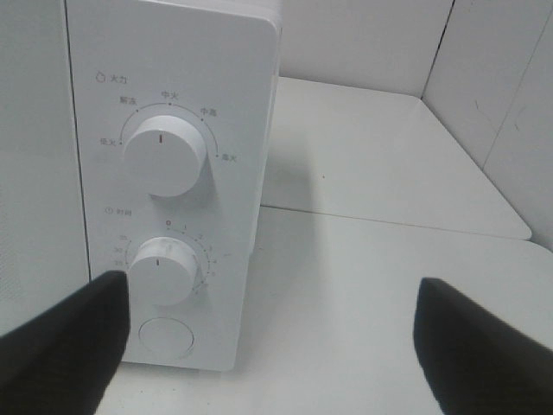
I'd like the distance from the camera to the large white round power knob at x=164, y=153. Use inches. 8.0 in.
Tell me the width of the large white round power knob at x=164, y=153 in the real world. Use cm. 3.5 cm.
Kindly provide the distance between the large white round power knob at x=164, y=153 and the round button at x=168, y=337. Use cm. 13.8 cm.
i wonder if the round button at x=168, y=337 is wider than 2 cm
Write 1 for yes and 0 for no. 1
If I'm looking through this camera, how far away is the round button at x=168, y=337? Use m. 0.281 m.
